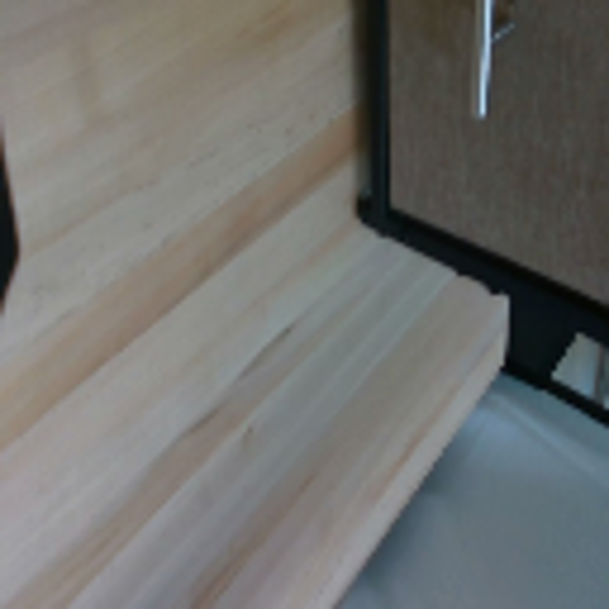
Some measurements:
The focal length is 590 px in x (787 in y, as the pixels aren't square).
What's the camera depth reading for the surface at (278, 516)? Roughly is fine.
22 inches
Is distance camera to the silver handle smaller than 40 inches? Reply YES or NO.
YES
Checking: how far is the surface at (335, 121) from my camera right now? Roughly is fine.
19 inches
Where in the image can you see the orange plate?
orange plate not visible
